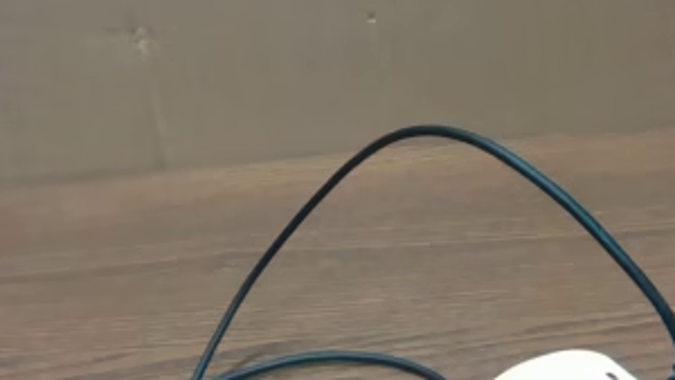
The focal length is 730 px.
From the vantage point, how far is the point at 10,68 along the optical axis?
62.2cm

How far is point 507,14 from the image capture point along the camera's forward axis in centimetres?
58.9

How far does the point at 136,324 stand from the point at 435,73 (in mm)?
320

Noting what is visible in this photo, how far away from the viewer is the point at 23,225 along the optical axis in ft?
1.911

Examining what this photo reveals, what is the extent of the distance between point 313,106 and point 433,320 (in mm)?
269

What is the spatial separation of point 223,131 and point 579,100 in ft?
1.010

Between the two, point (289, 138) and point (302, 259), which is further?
point (289, 138)

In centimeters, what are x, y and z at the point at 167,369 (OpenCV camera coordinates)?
(-9.2, 9.8, 40.2)

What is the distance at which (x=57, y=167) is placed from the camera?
66.1cm

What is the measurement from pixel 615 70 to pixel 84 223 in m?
0.451

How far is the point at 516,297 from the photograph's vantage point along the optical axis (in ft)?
1.392

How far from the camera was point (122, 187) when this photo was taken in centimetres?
62.5

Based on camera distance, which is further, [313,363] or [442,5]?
[442,5]

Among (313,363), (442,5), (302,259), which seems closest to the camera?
(313,363)

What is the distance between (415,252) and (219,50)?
9.93 inches

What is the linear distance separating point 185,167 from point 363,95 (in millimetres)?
171

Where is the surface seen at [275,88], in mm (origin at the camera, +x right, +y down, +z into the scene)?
(-52, -86, 623)

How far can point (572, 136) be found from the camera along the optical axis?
0.625 metres

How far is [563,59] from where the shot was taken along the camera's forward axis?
60.4 centimetres

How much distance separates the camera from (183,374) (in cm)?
39.7

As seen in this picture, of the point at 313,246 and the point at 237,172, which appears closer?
the point at 313,246

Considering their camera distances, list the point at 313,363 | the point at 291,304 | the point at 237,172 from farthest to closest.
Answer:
the point at 237,172
the point at 291,304
the point at 313,363

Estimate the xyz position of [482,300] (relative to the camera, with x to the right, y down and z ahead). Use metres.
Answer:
(0.085, 0.064, 0.426)
